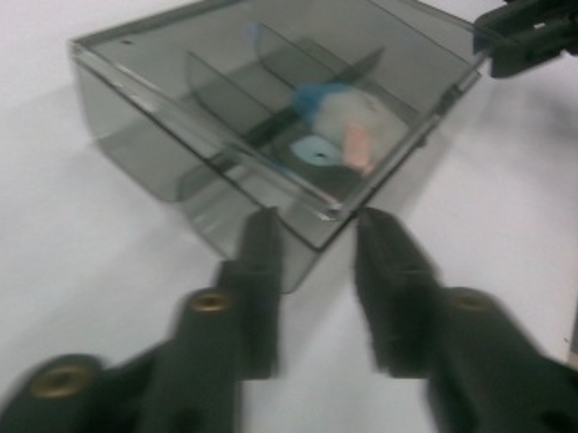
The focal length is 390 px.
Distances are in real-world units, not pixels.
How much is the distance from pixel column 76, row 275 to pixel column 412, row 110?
approx 227 mm
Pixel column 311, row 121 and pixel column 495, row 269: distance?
About 125 mm, straight-line.
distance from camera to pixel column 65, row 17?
Roughly 229 mm.
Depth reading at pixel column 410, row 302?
Approximately 72 mm.
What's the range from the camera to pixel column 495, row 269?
Close to 208 mm.
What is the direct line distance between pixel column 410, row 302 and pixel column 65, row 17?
~259 mm
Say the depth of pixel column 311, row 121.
Pixel column 311, row 121 sits about 181 mm away.
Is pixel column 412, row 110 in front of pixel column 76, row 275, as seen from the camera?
No
